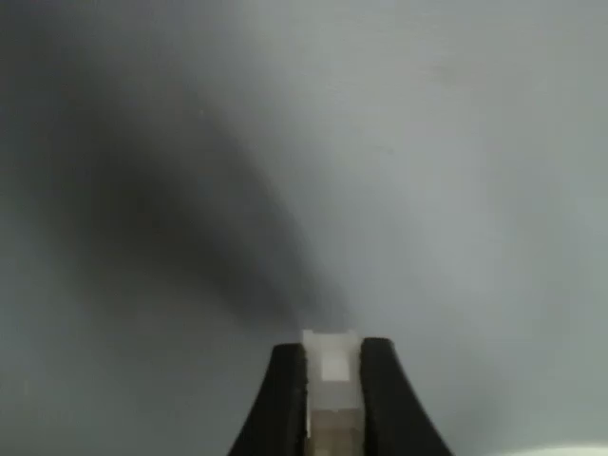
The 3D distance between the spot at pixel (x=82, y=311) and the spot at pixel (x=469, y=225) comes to 101 mm.
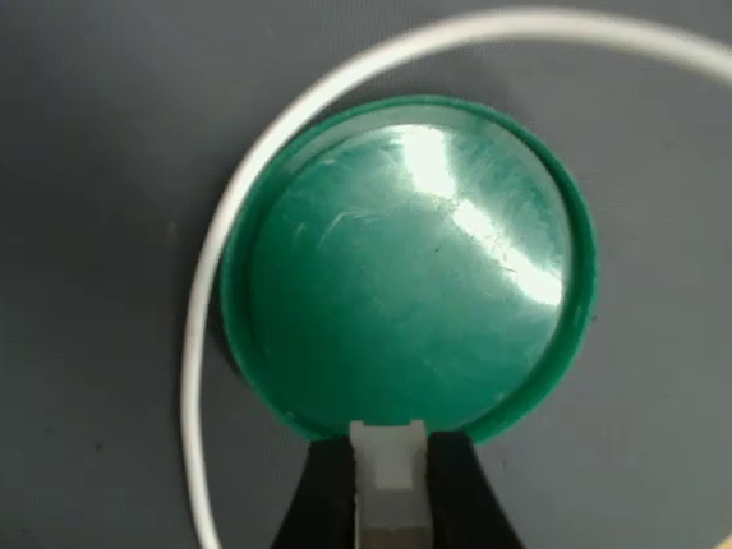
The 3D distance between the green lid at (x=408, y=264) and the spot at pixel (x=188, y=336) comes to 56 mm.
